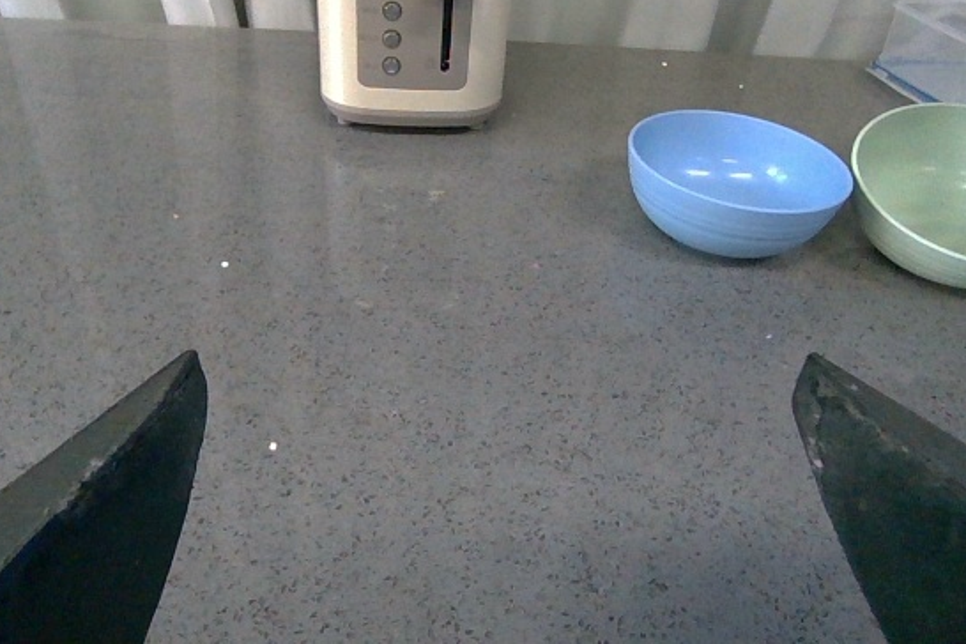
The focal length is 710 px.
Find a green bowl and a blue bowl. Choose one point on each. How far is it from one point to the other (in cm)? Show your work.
Green bowl: pixel (920, 156), depth ≈ 50.5 cm
Blue bowl: pixel (736, 184), depth ≈ 50.2 cm
Difference in the image plane ≈ 13.7 cm
Depth difference = 50.5 − 50.2 = 0.3 cm
Distance = √(difference in the image plane² + depth difference²) = √(13.7² + 0.3²) = 13.7 cm
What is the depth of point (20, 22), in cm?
82.8
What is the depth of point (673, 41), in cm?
79.5
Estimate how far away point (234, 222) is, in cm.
47.2
